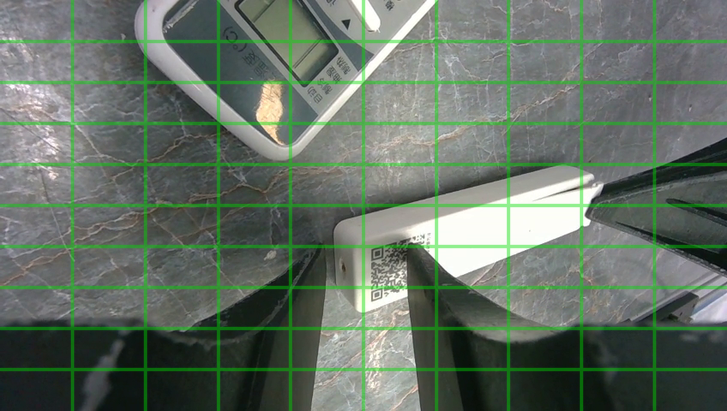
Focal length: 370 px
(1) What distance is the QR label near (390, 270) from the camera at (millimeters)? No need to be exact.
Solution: 148
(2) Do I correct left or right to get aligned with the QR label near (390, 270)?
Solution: right
